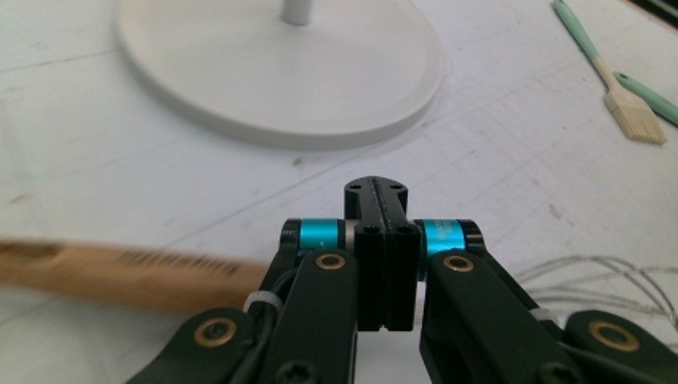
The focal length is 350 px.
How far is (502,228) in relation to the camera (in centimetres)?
18.3

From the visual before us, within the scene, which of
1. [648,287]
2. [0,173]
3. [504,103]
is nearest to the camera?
[0,173]

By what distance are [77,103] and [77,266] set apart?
0.316 feet

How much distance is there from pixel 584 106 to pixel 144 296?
315 mm

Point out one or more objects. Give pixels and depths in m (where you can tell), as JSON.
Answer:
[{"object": "handle", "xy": [119, 272], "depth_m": 0.117}, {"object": "wires", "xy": [611, 277]}]

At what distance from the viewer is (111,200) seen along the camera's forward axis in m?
0.146

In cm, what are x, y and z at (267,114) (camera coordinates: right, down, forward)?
(-3.6, -4.0, 17.7)

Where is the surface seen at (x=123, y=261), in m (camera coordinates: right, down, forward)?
(-0.075, 0.024, 0.120)

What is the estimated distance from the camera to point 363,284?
6.7 centimetres

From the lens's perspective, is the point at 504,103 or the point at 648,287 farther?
the point at 504,103

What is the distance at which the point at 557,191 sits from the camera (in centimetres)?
20.7

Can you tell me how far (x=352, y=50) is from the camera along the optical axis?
0.224 m

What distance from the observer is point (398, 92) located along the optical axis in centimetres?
21.0

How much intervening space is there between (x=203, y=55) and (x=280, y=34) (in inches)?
2.02

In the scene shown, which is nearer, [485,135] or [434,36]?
[485,135]

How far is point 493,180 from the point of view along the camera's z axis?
0.201 m

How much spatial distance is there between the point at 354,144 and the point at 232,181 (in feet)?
0.221

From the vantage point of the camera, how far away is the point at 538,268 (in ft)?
0.569
